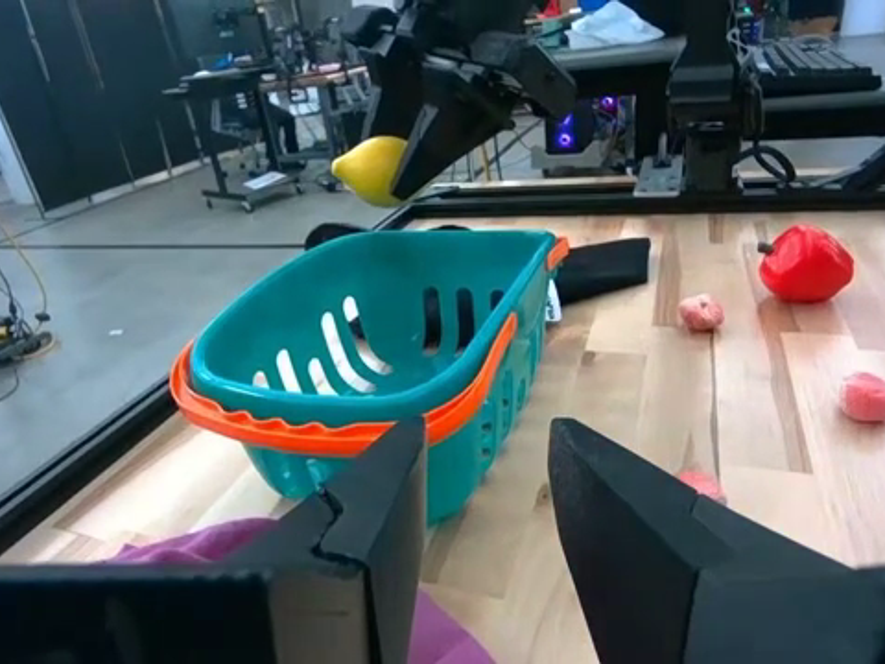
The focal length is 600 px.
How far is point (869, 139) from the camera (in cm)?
88.7
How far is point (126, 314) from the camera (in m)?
3.090
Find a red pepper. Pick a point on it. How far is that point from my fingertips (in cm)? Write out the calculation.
Where the fingertips would meet: pixel (490, 442), depth ~ 11.0 cm
Red pepper: pixel (808, 266), depth ~ 44.4 cm
Ahead = object depth - fingertip depth = 44.4 - 11.0 = 33.4 cm
Right of the fingertips ~ 27.0 cm
Down from the fingertips ~ -7.2 cm
Straight-line distance = sqrt(ahead**2 + right**2 + down**2) = sqrt(33.4**2 + 27.0**2 + (-7.2)**2) = 43.5 cm
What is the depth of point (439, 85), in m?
0.321
